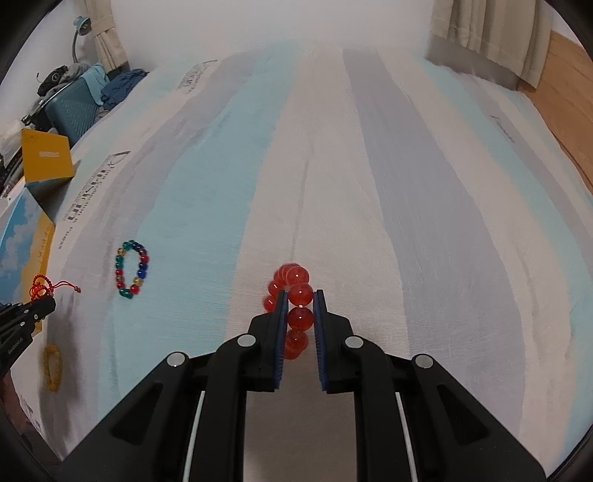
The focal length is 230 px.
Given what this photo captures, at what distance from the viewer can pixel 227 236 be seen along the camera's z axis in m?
0.225

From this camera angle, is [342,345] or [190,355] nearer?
[342,345]

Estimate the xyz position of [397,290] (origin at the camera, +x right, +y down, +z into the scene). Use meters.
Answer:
(0.084, 0.043, 0.186)

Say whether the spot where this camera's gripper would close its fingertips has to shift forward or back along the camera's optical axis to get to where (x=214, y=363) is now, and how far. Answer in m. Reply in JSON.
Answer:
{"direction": "back", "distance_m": 0.068}

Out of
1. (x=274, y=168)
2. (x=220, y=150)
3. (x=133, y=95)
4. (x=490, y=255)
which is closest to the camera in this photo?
(x=490, y=255)

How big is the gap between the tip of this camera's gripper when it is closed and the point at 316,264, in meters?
0.077

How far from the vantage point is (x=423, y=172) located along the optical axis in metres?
0.281

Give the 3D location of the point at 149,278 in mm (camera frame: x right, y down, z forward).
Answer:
(-159, 38, 197)

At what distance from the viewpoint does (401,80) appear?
1.679 ft

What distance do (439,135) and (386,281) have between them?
348 mm

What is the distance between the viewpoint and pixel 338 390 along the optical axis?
62mm

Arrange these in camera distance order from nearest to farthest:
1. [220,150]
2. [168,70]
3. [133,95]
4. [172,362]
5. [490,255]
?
1. [172,362]
2. [490,255]
3. [220,150]
4. [133,95]
5. [168,70]

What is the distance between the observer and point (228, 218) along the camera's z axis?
0.785ft

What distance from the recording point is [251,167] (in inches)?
11.47

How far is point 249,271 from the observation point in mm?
202

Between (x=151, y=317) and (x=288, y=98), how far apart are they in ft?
1.552

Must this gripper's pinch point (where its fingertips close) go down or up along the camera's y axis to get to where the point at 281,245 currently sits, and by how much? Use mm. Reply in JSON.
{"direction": "up", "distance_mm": 33}

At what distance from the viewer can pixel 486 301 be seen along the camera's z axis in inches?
6.71

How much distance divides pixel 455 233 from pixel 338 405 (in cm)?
21.5

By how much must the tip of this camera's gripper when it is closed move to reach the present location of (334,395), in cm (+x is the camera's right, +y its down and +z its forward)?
(2.3, 7.7, 1.1)

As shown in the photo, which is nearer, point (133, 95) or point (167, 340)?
point (167, 340)

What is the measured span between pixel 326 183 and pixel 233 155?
149 millimetres

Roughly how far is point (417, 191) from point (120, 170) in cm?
50.9

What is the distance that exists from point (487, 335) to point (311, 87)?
58.2cm

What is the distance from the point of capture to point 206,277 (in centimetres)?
19.9

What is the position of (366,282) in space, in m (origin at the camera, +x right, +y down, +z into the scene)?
(0.056, 0.036, 0.192)

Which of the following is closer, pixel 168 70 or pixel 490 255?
pixel 490 255
